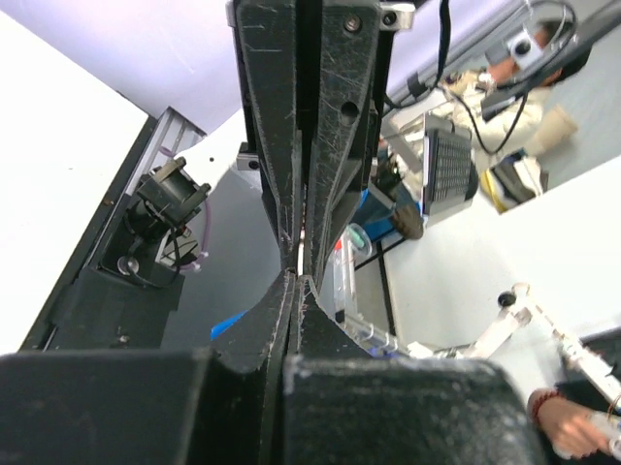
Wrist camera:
Q: Estimate, in the real 3D scene, the distance from the point at x=564, y=363 to the point at x=339, y=56. In m, please. Answer in a sentence.
A: The point at x=564, y=363 and the point at x=339, y=56 are 2.22 m apart.
Q: Report the depth value at the point at x=596, y=114. In m, please. Answer in a sentence.
A: The camera is separated from the point at x=596, y=114 by 2.59 m.
Q: Which is nearer in depth, the point at x=339, y=56 or the point at x=143, y=321? Answer in a sentence.
A: Of the point at x=339, y=56 and the point at x=143, y=321, nearest the camera position is the point at x=339, y=56.
Q: What distance separates the point at x=128, y=80 from the camera in m? Answer in a sentence.
A: The camera is separated from the point at x=128, y=80 by 0.73 m.
Q: Camera distance of the point at x=557, y=209 in m? Answer in a sentence.
A: The point at x=557, y=209 is at a depth of 2.25 m.
Q: The point at x=525, y=158 or the point at x=564, y=363: which one is farther away from the camera? Answer in a sentence.
A: Ranking the point at x=525, y=158 and the point at x=564, y=363 by depth, the farther comes out as the point at x=525, y=158.
